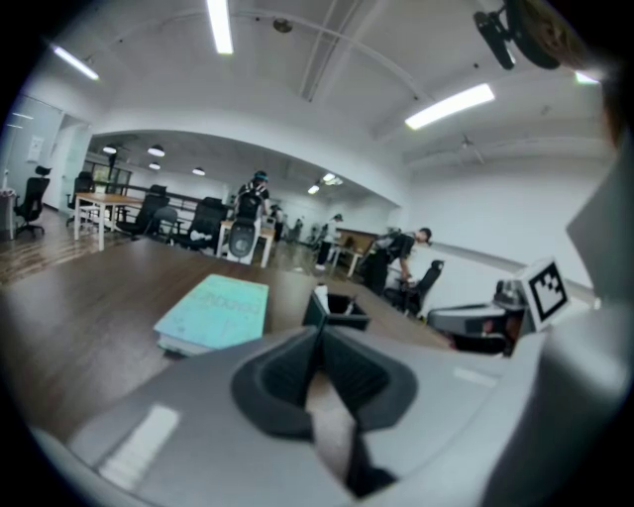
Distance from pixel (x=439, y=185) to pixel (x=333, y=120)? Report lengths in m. ~2.497 m
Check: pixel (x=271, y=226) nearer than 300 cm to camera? no
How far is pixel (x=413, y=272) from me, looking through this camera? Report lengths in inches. Depth: 111.6 in.
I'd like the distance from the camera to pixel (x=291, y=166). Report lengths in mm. 4895 mm, roughly.
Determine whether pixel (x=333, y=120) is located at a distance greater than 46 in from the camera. yes
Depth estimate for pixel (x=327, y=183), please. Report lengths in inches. The depth is 191.3 in.
